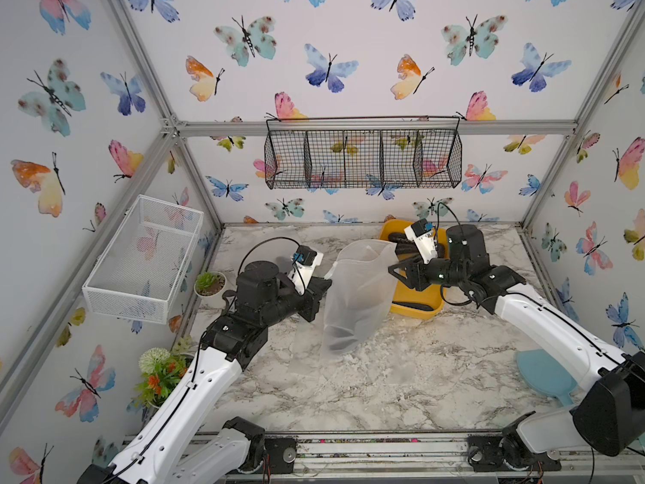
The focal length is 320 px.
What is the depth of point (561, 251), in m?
1.07
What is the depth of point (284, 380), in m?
0.87
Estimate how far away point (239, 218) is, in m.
1.25
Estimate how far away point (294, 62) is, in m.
0.84
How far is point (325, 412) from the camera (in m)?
0.82
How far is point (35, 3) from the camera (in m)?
0.59
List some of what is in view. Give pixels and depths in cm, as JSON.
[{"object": "potted orange flower plant", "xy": [160, 371], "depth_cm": 69.7}]
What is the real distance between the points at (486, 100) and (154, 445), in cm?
104.9
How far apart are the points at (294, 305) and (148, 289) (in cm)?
52.3
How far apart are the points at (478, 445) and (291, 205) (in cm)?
94.1
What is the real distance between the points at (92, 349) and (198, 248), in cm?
51.7
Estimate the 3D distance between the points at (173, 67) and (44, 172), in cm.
42.7
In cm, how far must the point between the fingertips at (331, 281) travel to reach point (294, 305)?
12.5
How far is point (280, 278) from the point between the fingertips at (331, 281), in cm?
17.9
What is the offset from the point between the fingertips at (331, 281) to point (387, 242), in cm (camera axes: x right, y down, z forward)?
13.4, -8.9, 8.5
